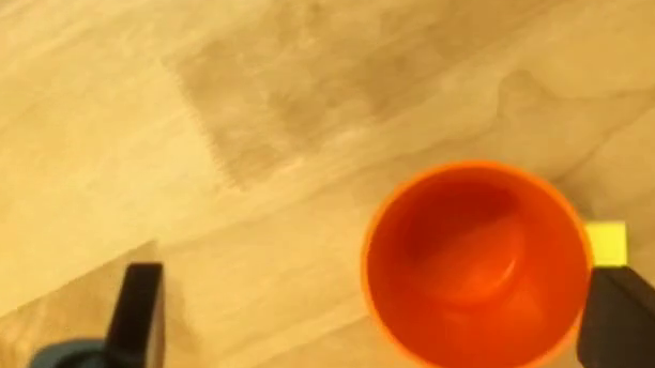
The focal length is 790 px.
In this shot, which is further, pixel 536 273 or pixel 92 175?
pixel 92 175

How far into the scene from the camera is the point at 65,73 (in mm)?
386

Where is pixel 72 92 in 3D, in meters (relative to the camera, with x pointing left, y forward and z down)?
(0.129, 0.386, -0.047)

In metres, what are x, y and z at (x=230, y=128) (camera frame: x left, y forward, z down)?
(0.047, 0.376, -0.027)

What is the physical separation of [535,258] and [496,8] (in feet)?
0.36

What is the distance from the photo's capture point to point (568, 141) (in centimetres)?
35.8

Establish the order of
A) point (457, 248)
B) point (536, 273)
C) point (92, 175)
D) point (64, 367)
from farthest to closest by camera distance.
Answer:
point (92, 175)
point (457, 248)
point (536, 273)
point (64, 367)

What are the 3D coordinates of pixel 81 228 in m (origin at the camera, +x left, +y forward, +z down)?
(0.125, 0.388, 0.023)

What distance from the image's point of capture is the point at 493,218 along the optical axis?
1.182ft

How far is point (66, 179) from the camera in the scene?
1.272 feet

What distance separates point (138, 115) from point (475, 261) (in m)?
0.17

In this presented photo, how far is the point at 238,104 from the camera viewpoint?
0.38m

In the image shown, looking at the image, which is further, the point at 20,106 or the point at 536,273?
the point at 20,106

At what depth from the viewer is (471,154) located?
364 millimetres

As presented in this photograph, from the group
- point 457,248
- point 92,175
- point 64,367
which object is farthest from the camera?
point 92,175

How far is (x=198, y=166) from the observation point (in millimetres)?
379

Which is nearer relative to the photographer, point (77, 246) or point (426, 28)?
point (426, 28)

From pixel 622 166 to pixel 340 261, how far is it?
12.8 cm

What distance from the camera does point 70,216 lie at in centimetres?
38.8

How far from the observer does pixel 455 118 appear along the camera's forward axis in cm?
36.3

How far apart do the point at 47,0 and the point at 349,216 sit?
187 mm

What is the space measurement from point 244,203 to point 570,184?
0.15 m

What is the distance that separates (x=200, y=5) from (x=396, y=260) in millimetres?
153
